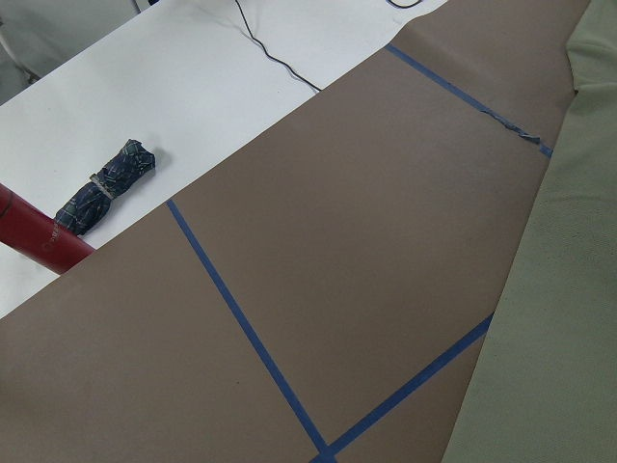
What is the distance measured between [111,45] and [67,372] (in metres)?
0.830

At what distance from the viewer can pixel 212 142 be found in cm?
82.2

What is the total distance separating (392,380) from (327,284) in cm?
12.7

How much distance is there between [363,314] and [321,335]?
0.166 ft

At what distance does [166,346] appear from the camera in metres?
0.525

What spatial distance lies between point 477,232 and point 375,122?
21.1 cm

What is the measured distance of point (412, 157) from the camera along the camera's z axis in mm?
567

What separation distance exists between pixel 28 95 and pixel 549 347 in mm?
1173

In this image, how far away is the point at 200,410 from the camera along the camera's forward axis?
1.568 feet

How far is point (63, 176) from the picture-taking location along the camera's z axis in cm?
88.0

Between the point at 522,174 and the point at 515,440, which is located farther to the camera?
the point at 522,174

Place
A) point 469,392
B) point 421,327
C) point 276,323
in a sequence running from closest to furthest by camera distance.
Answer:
point 469,392 < point 421,327 < point 276,323

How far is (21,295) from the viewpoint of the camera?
2.448ft

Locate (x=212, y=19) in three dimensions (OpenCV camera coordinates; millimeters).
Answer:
(-218, -485, 1014)

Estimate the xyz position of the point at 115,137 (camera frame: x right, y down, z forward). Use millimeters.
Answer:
(-388, -194, 898)

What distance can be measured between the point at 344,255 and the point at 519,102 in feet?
0.972

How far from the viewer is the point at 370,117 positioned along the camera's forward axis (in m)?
0.617

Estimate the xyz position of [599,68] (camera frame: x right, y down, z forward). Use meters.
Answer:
(0.362, -0.206, 0.557)

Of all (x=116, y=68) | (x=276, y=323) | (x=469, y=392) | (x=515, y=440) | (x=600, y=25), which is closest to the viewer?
(x=515, y=440)

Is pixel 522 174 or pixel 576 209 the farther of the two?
pixel 522 174

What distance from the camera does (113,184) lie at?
777 millimetres

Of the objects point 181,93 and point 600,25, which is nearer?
point 600,25

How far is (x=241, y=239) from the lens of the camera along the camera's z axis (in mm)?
573
